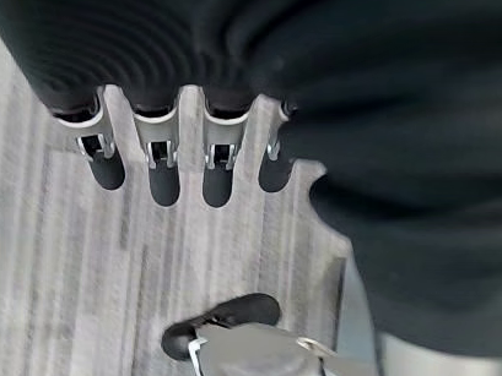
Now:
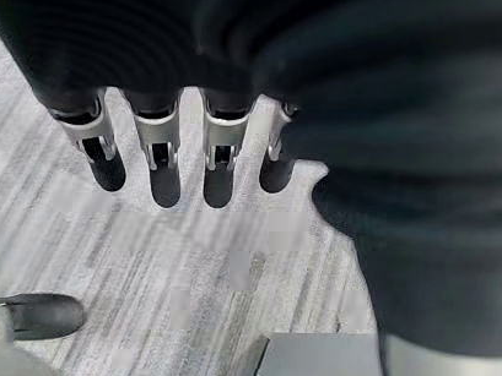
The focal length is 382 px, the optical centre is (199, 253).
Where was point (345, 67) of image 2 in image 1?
on the gripper
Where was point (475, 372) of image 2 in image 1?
on the gripper
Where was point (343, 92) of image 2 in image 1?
on the gripper
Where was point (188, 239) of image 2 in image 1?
hidden
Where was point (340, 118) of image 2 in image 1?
on the gripper
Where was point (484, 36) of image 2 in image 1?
on the gripper
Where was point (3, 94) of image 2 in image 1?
out of view
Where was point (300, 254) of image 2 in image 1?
hidden
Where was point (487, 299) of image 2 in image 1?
on the gripper
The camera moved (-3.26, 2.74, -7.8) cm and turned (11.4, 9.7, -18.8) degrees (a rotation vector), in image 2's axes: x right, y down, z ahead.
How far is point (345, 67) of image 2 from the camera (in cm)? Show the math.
Match in image 1: it moves with the camera, so can't triangulate
Depth ≈ 5.2 cm
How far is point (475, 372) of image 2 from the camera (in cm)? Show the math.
Match in image 1: it moves with the camera, so can't triangulate
Depth ≈ 7.1 cm
